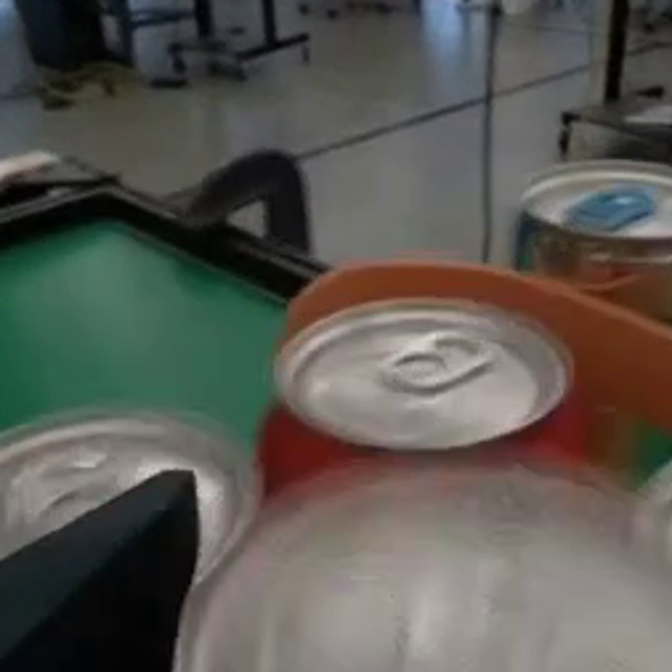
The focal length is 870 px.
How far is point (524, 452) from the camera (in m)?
0.15
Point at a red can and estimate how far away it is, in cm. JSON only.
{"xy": [413, 375], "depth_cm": 16.1}
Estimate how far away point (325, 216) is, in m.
2.93
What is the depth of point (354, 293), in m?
0.21
